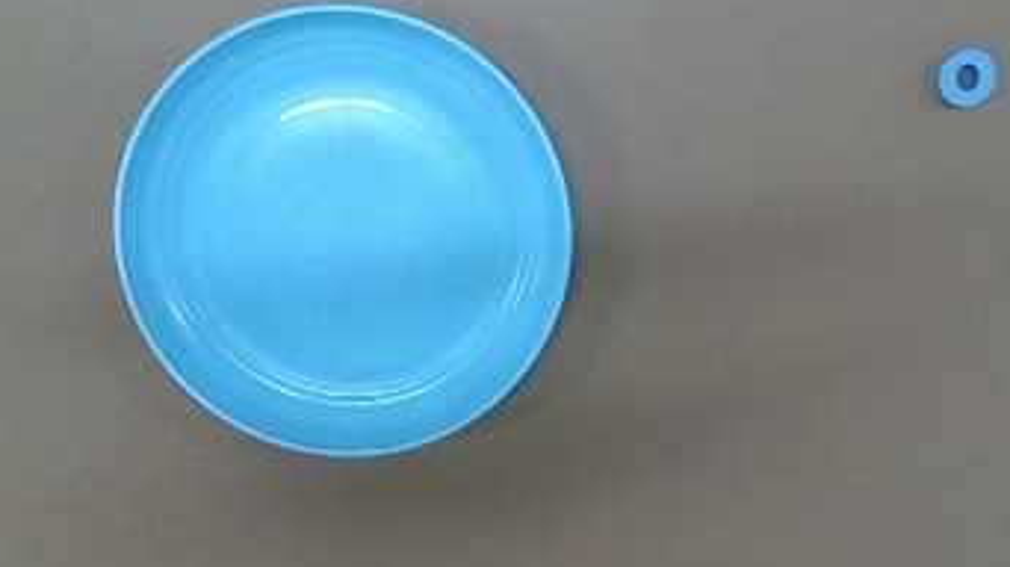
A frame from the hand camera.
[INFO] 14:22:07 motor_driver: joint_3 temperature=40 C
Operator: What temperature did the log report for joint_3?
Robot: The log reported 40 C for joint_3.
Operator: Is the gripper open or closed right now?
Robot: Can't tell, no gripper visible.
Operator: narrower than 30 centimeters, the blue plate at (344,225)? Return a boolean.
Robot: True
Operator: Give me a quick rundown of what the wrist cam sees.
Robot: A round, glossy blue plate sits left of center on a plain grey-brown surface. A small blue ring-shaped piece lies near the top right corner. The rest of the surface is empty.
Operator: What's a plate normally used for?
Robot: It's normally used for holding or serving food.
